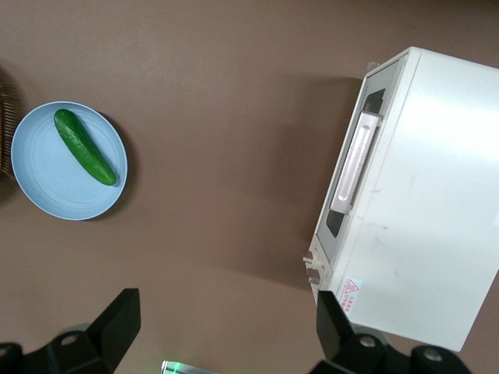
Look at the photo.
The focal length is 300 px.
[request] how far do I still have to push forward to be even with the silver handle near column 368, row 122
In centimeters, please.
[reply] 23.9 centimeters more.
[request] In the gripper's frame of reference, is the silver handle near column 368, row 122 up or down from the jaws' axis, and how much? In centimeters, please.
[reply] The gripper should go 10.6 centimeters up.
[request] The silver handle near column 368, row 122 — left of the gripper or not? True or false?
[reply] false
